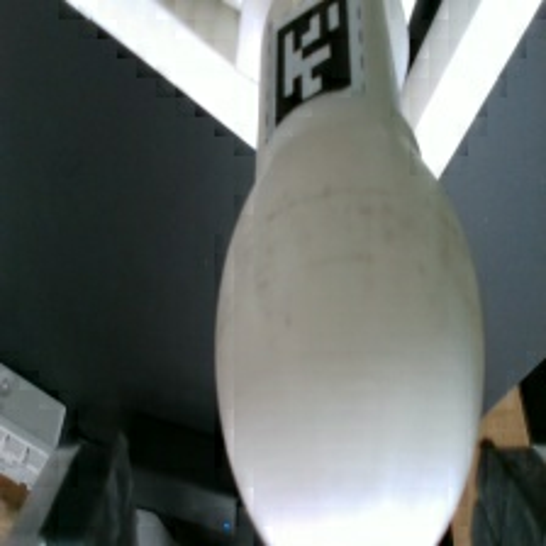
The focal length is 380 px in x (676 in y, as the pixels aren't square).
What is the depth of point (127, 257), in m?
0.296
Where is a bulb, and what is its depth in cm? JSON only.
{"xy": [342, 318], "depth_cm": 6.7}
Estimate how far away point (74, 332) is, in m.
0.347
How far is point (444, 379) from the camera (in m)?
0.068
